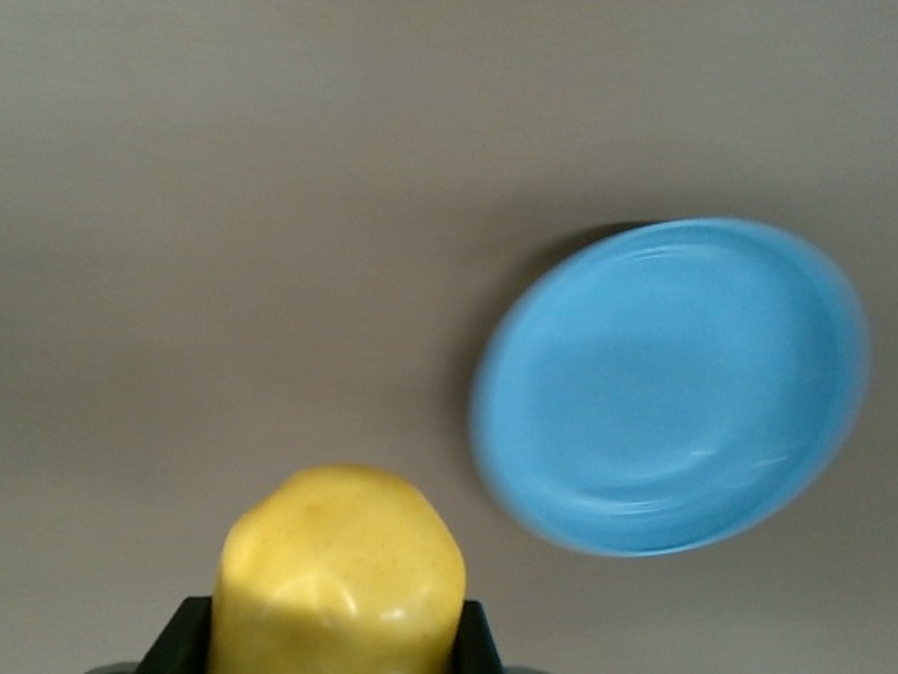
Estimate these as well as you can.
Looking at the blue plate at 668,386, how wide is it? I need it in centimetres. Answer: 22.0 cm.
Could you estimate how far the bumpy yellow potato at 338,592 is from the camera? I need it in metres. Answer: 0.125 m.
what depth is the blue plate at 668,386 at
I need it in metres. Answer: 0.349 m.
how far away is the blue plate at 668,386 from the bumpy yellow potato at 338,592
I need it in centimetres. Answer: 28.4 cm.
